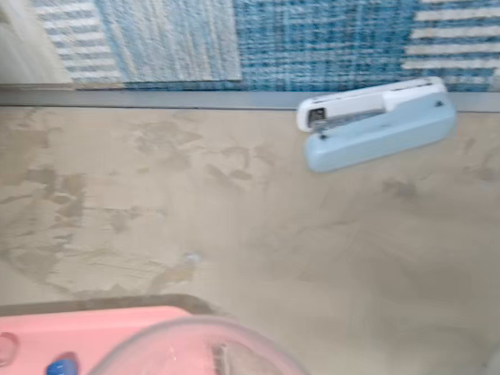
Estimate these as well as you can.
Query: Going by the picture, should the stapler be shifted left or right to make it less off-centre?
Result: left
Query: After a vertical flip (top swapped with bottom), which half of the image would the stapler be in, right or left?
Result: right
